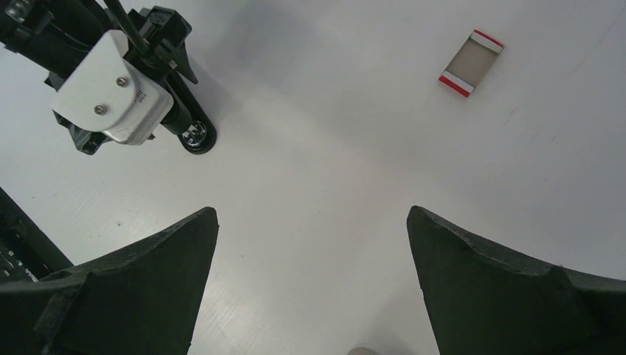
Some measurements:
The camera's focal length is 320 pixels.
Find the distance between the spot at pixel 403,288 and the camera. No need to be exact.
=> ~32 cm
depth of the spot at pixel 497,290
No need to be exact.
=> ~8 cm
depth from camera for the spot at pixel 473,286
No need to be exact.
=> ~9 cm
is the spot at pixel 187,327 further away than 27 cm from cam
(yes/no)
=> no
